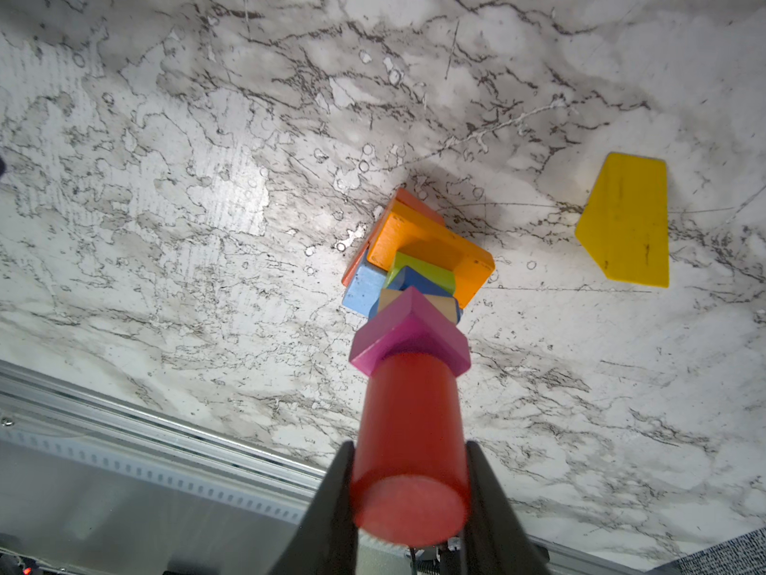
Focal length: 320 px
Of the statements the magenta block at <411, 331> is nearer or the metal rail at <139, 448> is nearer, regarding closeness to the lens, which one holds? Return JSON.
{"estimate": "the magenta block is nearer"}
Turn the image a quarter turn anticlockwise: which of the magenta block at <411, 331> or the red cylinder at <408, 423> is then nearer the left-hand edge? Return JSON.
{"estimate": "the magenta block"}
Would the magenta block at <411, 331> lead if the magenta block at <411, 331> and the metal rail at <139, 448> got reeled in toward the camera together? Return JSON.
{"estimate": "yes"}
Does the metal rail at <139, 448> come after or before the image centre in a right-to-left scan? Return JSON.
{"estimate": "after"}
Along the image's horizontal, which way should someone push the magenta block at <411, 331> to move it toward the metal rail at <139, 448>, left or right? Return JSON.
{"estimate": "left"}
